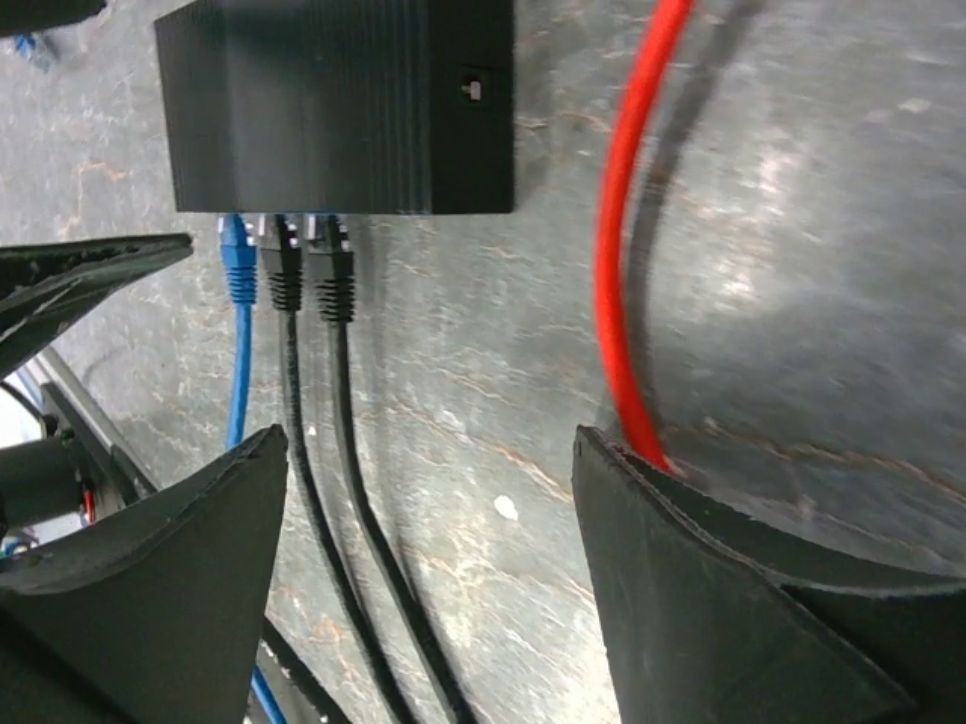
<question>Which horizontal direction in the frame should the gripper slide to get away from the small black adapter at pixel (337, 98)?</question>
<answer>right</answer>
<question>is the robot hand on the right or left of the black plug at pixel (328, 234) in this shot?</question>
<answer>right</answer>
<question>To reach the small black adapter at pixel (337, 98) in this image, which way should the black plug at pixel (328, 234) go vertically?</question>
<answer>up</answer>
